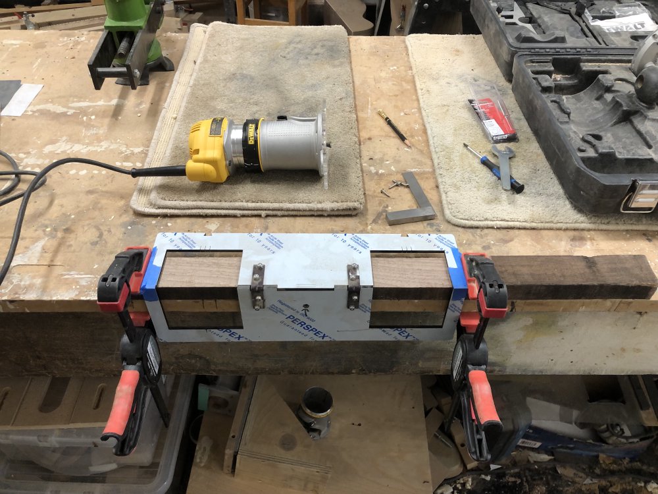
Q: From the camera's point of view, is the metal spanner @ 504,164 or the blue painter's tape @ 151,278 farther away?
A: The metal spanner.
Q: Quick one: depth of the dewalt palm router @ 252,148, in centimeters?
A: 89.6 cm.
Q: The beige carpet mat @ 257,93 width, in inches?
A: 15.7 in.
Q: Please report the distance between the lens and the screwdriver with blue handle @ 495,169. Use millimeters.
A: 955 mm.
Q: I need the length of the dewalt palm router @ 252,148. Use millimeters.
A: 284 mm.
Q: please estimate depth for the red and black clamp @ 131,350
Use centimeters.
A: 73.7 cm.
